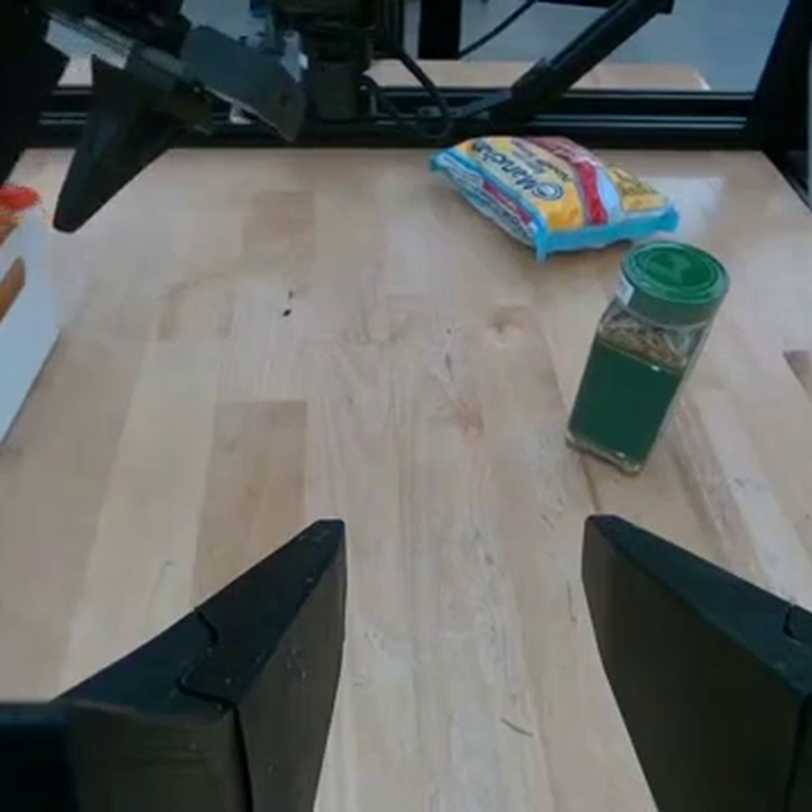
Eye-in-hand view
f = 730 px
(1) Someone directly behind the camera, looking where it looks, wants to face the green-lidded spice jar. Should they turn left or right?
Solution: right
(2) Where should a highlight box go to cover the green lid, left or right?
Solution: right
(3) Which way, right or left, would I slide the gripper in a photo edit to move it away from the green-lidded spice jar?
Solution: left
(4) With x growing to the right, is centre_x minus the green lid's x greater than zero?
Solution: no
